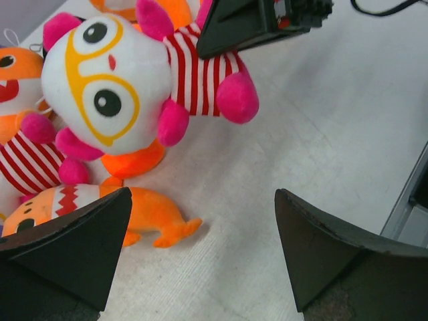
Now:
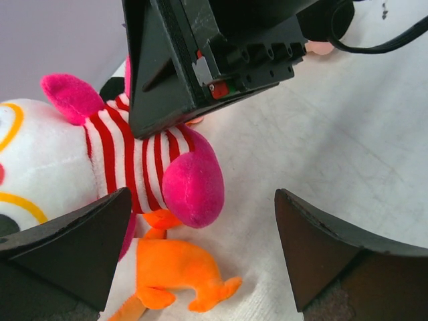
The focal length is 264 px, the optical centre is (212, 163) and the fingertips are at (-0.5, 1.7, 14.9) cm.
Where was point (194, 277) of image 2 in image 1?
[159, 219]
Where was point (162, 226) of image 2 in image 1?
[122, 174]
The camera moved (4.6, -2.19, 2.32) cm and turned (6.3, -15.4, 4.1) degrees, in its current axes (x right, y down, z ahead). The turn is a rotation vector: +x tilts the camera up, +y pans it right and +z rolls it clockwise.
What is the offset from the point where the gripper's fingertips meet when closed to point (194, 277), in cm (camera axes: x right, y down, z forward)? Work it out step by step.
Match in image 1: (159, 219)
Lens distortion: small
Without the rotation = (159, 219) rotated by (-6.3, 15.4, -4.1) degrees = (235, 250)
Shift in x = 235 - 194 = 41 px
Pixels from centre = 235 - 212 = 23 px
Depth = (focal length * move right - pixels from centre * move ahead) / shift = (264 * 4.6 - 23 * 2.32) / 41 = (1214.4 - 53.36) / 41 = 1161.04 / 41 = 28.3 cm
Right of the camera ≈ -1.9 cm
Down from the camera ≈ 12.4 cm
Offset = (right, down, depth) - fingertips = (-1.9, 12.4, 28.3) - (-0.5, 1.7, 14.9) = (-1.4, 10.7, 13.4) cm
Would closing now pinch that exact spot? no
